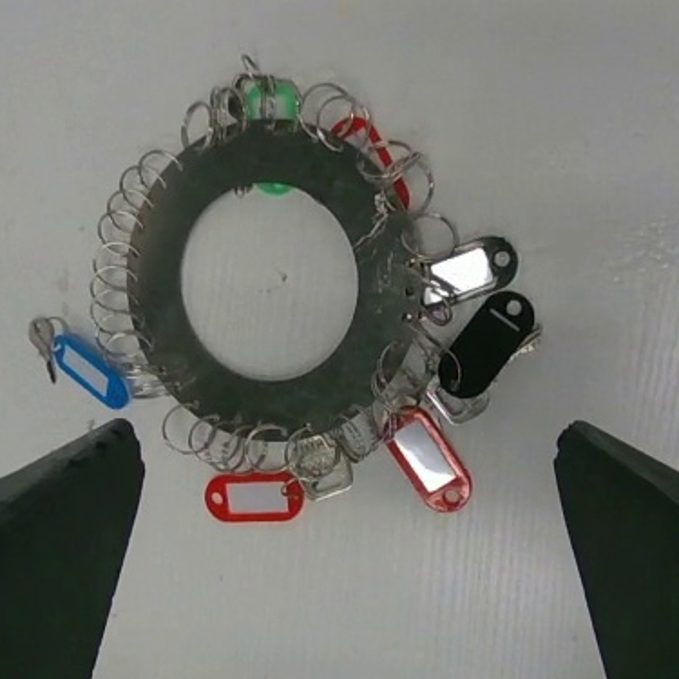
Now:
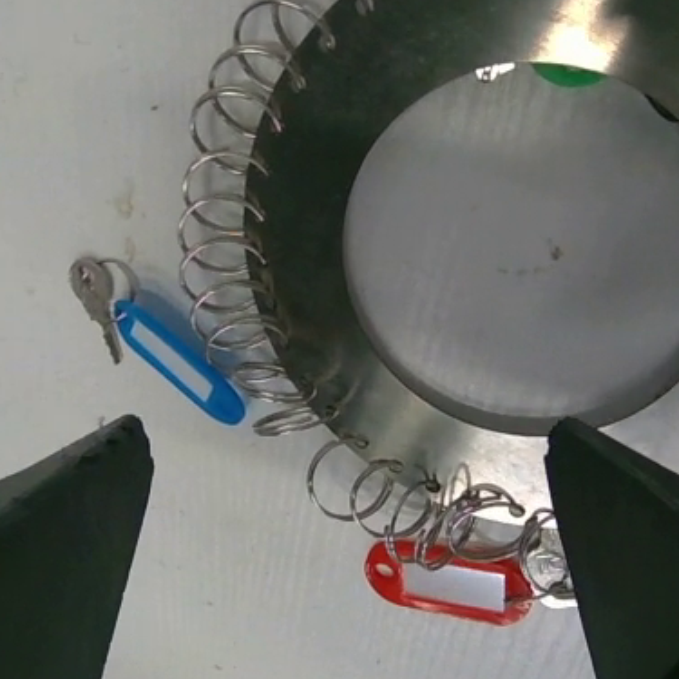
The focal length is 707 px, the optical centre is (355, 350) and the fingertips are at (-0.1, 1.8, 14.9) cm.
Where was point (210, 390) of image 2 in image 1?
[107, 387]
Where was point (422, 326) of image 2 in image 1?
[223, 328]
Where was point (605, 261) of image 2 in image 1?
[306, 279]
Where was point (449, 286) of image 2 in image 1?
[234, 303]
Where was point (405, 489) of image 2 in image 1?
[222, 430]
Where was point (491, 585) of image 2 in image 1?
[280, 493]
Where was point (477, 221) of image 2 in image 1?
[243, 266]
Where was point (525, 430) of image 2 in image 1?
[282, 381]
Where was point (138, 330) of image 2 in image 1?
[67, 356]
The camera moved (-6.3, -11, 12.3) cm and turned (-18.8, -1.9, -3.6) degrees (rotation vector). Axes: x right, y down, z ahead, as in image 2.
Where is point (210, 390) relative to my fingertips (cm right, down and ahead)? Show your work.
Match in image 1: (107, 387)
Lens distortion: small
Without the rotation = (107, 387) rotated by (18.8, 1.9, 3.6) degrees = (129, 135)
Parallax in y = 135 - 390 = -255 px
Pixels from centre = 135 - 350 = -215 px
Depth = (focal length * move down - pixels from centre * move ahead) / parallax = (707 * (-11) - (-215) * 12.3) / (-255) = (-7777 - (-2644.5)) / (-255) = -5132.5 / (-255) = 20.1 cm
Right of the camera = (x - centre x) * depth / focal length = (210 - 355) * 20.1 / 707 = -4.1 cm
Down from the camera = (y - centre y) * depth / focal length = (390 - 350) * 20.1 / 707 = 1.1 cm
From the fingertips = (right, down, depth) - fingertips = (-4.1, 1.1, 20.1) - (-0.1, 1.8, 14.9) = (-4.0, -0.7, 5.2) cm
Between the fingers? no
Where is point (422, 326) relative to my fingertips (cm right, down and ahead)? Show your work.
Match in image 1: (223, 328)
Lens distortion: small
Without the rotation = (223, 328) rotated by (18.8, 1.9, 3.6) degrees = (248, 77)
Parallax in y = 77 - 326 = -249 px
Pixels from centre = 77 - 350 = -273 px
Depth = (focal length * move down - pixels from centre * move ahead) / parallax = (707 * (-11) - (-273) * 12.3) / (-249) = (-7777 - (-3357.9)) / (-249) = -4419.1 / (-249) = 17.7 cm
Right of the camera = (x - centre x) * depth / focal length = (422 - 355) * 17.7 / 707 = 1.7 cm
Down from the camera = (y - centre y) * depth / focal length = (326 - 350) * 17.7 / 707 = -0.6 cm
From the fingertips = (right, down, depth) - fingertips = (1.7, -0.6, 17.7) - (-0.1, 1.8, 14.9) = (1.8, -2.4, 2.8) cm
Between the fingers? no
